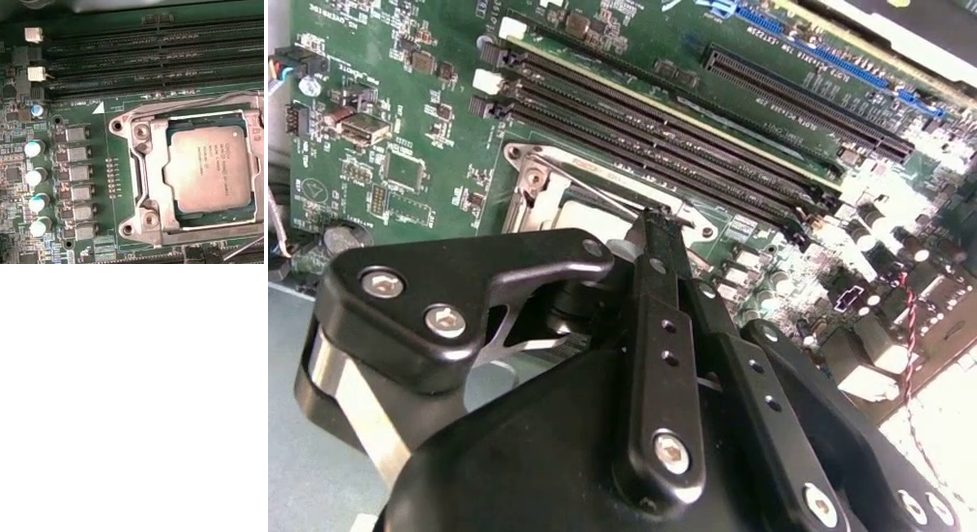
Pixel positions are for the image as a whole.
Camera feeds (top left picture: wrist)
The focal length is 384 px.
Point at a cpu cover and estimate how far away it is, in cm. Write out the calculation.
Position in the image: (147, 173)
Edge pixels: (201, 99), (216, 238)
Apparent span = √((216 - 201)² + (238 - 99)²) = 140 px
Actual span ≈ 7.5 cm
Distance = focal length × actual span / apparent span = 384 × 7.5 / 140 = 20.6 cm
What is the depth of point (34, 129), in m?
0.207
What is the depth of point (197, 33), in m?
0.212
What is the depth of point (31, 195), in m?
0.204
